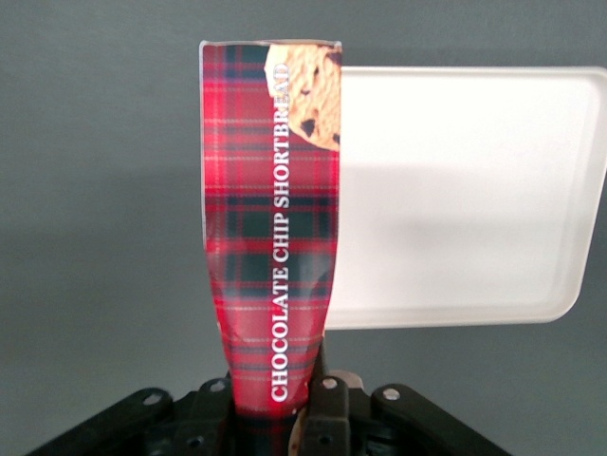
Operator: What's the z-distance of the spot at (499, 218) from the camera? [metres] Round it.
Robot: 0.38
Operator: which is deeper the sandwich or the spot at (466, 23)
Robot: Not in the image.
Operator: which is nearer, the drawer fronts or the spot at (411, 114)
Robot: Not in the image.
